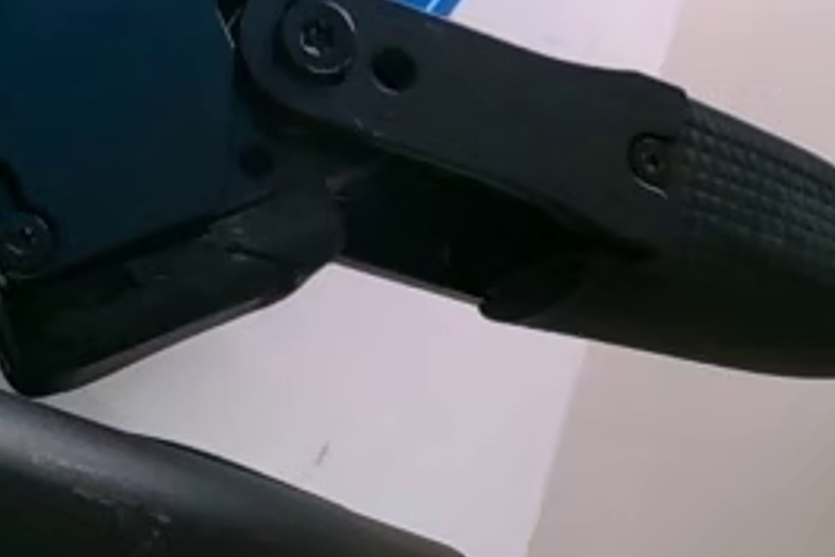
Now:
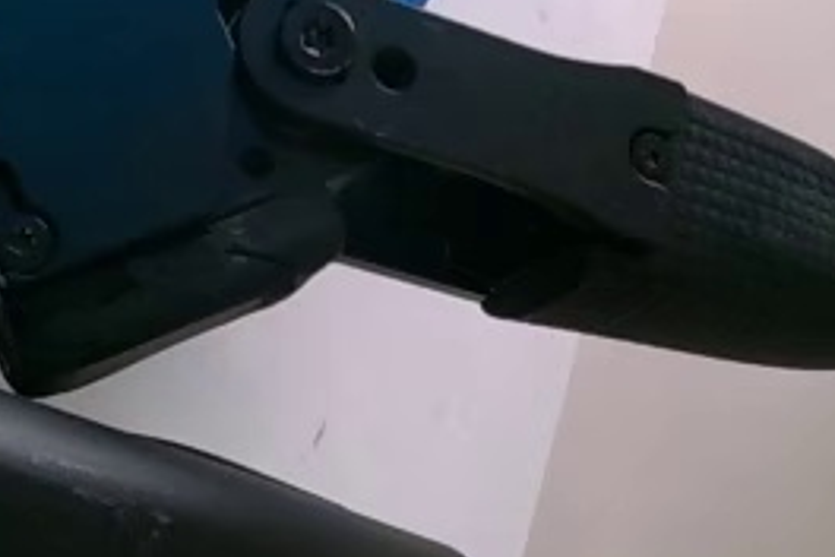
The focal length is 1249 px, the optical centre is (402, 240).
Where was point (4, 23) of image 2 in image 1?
on the gripper
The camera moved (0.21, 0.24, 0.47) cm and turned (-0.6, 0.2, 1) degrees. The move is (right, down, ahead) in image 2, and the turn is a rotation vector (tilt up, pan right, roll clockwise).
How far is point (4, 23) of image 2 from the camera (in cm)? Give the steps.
In image 1: it moves with the camera, so can't triangulate
Estimated depth ≈ 7.9 cm
